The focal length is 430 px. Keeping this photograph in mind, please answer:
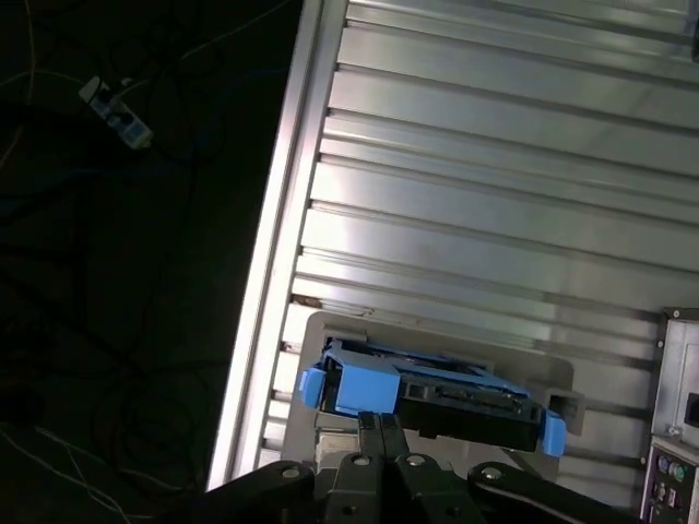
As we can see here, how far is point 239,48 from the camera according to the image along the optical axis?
120.9cm

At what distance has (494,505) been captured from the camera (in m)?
0.10

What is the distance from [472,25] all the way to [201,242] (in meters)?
0.97

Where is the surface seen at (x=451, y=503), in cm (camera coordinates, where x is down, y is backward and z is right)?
(5.0, -9.1, 2.2)

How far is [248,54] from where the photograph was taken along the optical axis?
1208mm

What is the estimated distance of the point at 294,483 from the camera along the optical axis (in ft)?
0.34

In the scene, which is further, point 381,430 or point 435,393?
point 435,393

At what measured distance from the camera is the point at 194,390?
3.828 feet

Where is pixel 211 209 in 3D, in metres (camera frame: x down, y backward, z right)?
(-0.161, -1.183, -0.379)

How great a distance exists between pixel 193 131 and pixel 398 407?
118.3 centimetres

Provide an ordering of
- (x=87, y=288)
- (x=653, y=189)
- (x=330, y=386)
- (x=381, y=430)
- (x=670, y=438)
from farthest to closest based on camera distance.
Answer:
(x=87, y=288)
(x=653, y=189)
(x=670, y=438)
(x=330, y=386)
(x=381, y=430)

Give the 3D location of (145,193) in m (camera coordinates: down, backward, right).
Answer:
(-0.204, -1.183, -0.561)

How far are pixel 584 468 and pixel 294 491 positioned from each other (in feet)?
1.10

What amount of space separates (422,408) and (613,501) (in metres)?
0.26

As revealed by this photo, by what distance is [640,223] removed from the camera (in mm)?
357

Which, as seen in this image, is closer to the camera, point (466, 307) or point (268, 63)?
point (466, 307)

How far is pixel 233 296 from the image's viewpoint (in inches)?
46.19

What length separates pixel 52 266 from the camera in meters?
1.17

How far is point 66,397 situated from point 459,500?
1.37 m

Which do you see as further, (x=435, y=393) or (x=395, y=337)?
(x=395, y=337)

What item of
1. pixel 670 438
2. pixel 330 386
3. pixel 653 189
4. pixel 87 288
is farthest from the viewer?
pixel 87 288

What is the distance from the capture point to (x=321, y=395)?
0.628 ft

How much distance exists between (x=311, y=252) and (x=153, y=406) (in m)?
1.03
